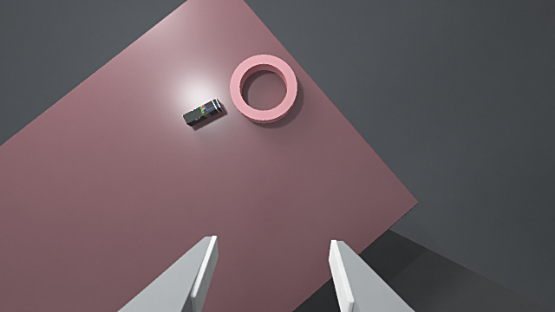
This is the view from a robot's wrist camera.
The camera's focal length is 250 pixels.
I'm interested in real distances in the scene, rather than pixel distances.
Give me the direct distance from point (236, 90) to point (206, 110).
5.6 cm
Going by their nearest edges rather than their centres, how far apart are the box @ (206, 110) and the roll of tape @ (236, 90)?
2.1 cm
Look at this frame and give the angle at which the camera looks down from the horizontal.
86 degrees
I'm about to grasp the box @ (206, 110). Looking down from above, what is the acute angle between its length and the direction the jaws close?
29 degrees
